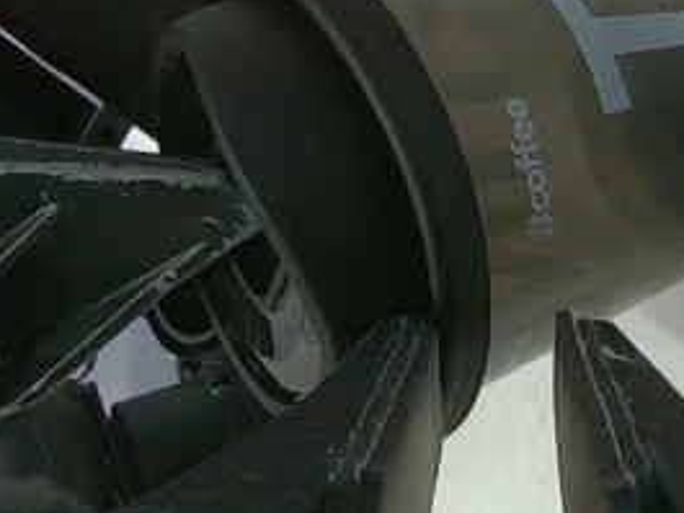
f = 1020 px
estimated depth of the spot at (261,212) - 15 centimeters
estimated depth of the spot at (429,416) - 13 centimeters
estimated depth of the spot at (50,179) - 18 centimeters
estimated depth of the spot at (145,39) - 22 centimeters
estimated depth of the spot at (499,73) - 15 centimeters
